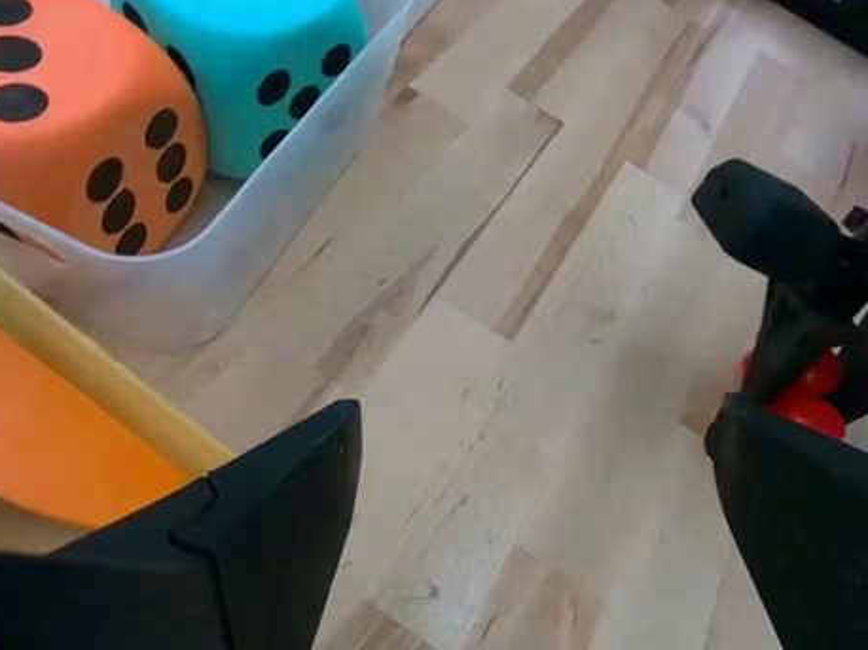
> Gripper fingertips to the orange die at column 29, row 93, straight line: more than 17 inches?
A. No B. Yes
A. No
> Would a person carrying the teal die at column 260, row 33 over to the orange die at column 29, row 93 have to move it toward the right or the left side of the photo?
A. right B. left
B. left
